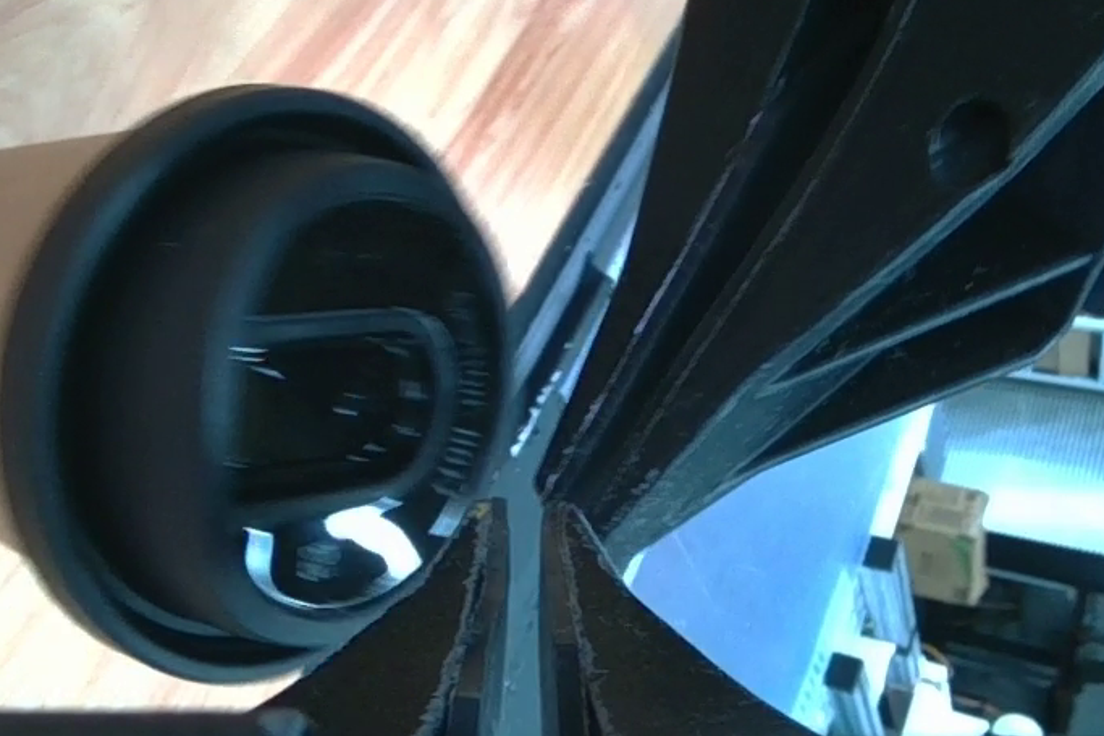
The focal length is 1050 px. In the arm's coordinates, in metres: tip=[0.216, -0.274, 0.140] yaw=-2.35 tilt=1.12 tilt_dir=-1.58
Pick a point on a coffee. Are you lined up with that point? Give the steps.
Coffee: pixel (244, 379)
Where the gripper would land if it went straight down: (404, 506)
Offset right in the picture ≈ -0.029 m
Offset up in the picture ≈ 0.024 m
Picture right, in the arm's axes = (cos(yaw), sin(yaw)) = (cos(-2.35), sin(-2.35)) = (-0.703, -0.711)
Picture up, in the arm's axes = (-sin(yaw), cos(yaw)) = (0.711, -0.703)
Move = offset right × picture right + offset up × picture up = -0.029 × (-0.703, -0.711) + 0.024 × (0.711, -0.703) = (0.037, 0.004) m
Goal = tip + move = (0.216, -0.274) + (0.037, 0.004) = (0.253, -0.270) m
Length of the move = √(0.037² + 0.004²) = 0.037 m
Lined up (within 0.02 m)? 0.037 ≥ 0.02, so no
